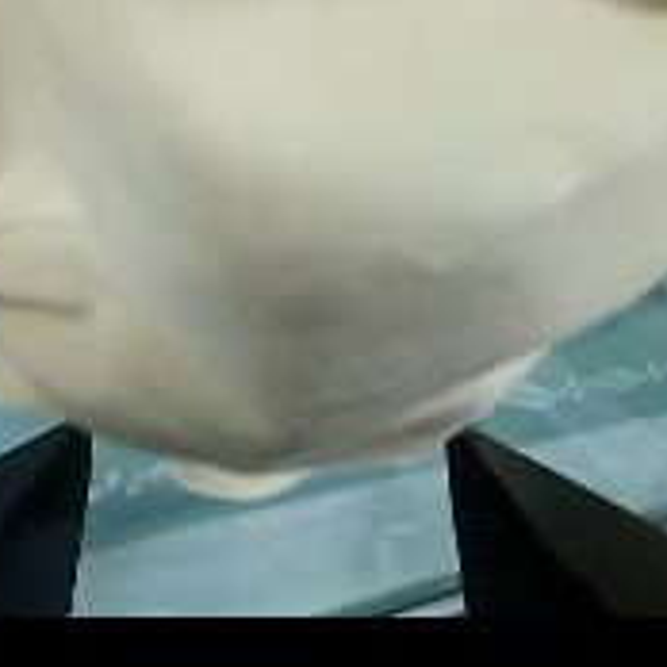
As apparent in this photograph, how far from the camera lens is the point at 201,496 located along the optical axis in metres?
0.223

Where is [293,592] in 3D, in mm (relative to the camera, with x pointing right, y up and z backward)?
(-11, -74, -263)

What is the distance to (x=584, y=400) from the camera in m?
0.288

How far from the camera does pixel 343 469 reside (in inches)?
9.64

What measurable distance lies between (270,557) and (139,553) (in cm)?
4.1

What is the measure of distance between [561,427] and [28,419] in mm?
171

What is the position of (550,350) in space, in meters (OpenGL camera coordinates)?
(0.061, -0.005, -0.265)

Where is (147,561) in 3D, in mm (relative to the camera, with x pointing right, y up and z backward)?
(-46, -56, -226)

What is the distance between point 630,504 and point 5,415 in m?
0.242

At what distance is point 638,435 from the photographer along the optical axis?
31.7 cm

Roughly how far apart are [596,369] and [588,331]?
0.018 metres

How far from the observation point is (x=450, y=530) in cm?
28.6

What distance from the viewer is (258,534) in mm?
242

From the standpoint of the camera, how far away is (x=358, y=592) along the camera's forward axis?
0.919 feet

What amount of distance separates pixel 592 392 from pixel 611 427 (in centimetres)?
2.4

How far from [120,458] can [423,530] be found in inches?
4.41

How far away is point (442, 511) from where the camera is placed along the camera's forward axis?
27.9cm

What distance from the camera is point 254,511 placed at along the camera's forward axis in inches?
9.27
